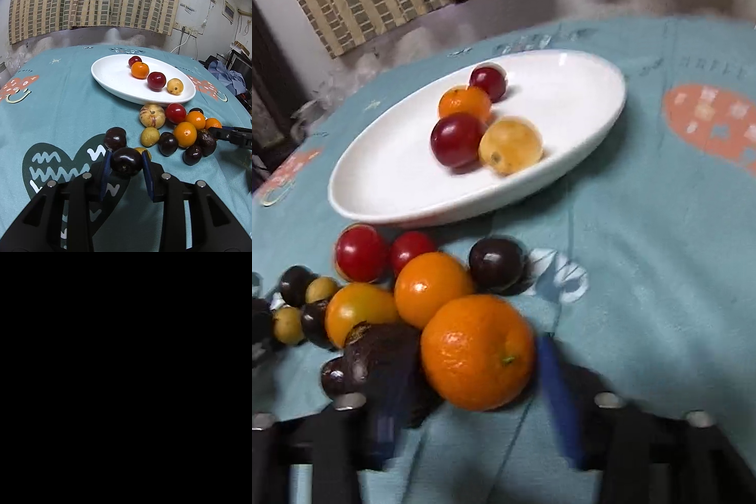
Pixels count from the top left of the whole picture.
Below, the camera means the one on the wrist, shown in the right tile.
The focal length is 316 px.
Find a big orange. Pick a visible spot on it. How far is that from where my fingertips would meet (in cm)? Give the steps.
Where the fingertips would meet: pixel (484, 348), depth ≈ 12.9 cm
Big orange: pixel (478, 351), depth ≈ 10.0 cm
Forward = object depth - fingertip depth = 10.0 - 12.9 = -2.9 cm
Right of the fingertips ≈ -0.2 cm
Down from the fingertips ≈ -0.7 cm
Straight-line distance = sqrt(forward^2 + right^2 + down^2) = sqrt((-2.9)^2 + (-0.2)^2 + (-0.7)^2) = 3.0 cm
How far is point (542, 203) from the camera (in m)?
0.174
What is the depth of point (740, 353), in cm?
8.6
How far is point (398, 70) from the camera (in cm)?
58.6
